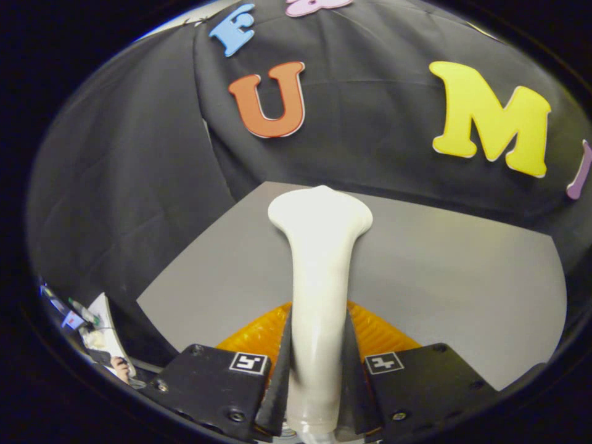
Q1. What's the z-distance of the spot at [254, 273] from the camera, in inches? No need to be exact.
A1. It's roughly 7 inches from the lens.

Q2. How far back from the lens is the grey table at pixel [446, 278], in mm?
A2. I'd estimate 140 millimeters.

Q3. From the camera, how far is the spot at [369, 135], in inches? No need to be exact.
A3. Approximately 18 inches.

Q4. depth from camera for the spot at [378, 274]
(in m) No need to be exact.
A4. It's about 0.16 meters away.

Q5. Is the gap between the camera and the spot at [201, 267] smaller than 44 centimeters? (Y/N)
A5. Y

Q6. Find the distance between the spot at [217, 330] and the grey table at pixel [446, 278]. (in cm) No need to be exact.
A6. Close to 22 centimeters.

